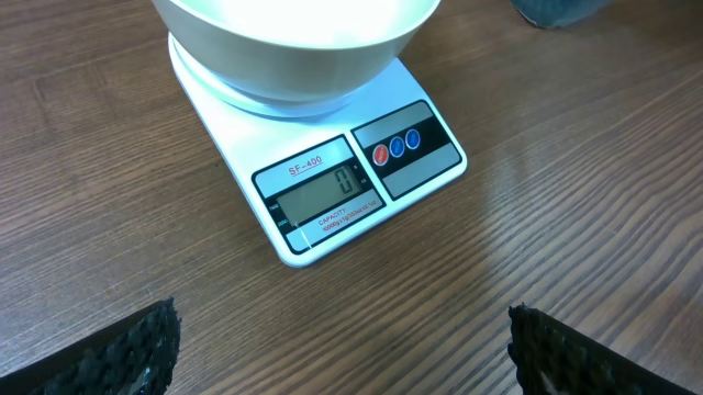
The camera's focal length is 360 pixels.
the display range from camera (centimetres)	22.4
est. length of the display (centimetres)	5.0
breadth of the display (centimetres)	1.9
